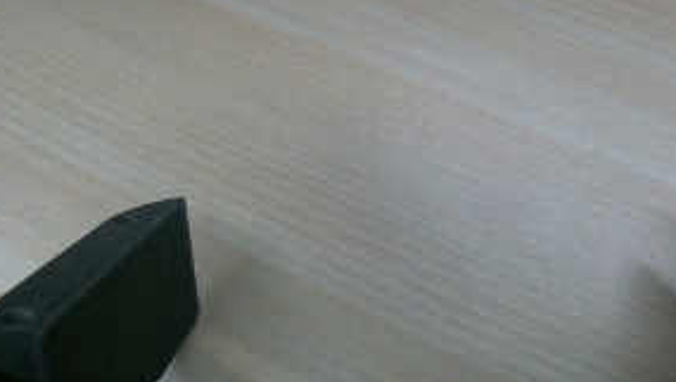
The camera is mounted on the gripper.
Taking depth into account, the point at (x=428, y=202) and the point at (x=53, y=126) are 70 millimeters apart.
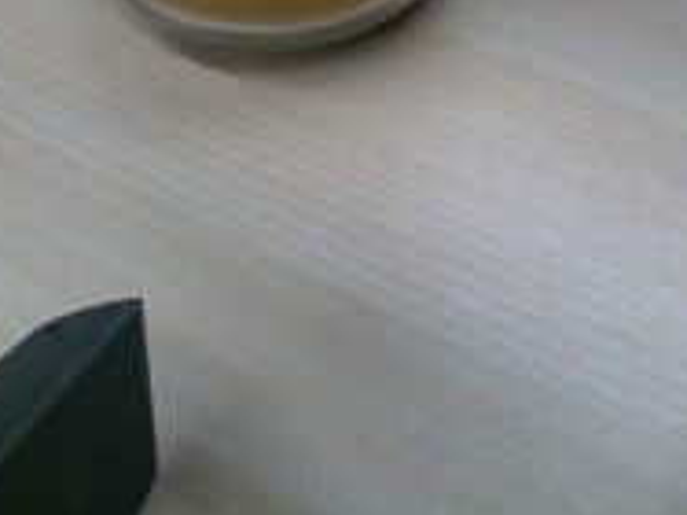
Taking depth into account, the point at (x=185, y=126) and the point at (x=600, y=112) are 56 millimeters apart.
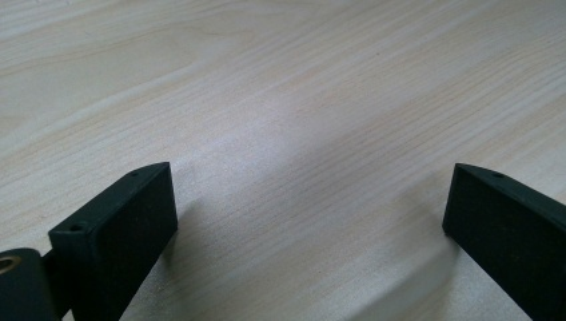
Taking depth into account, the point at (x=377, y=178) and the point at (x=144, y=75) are 138 millimeters apart.
